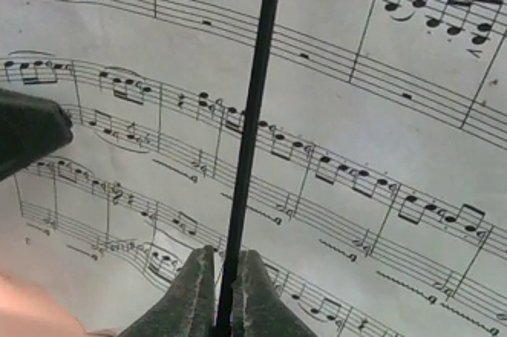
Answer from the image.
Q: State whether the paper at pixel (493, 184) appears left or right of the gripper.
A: right
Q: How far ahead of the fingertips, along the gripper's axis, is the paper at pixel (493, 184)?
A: Close to 0.7 cm.
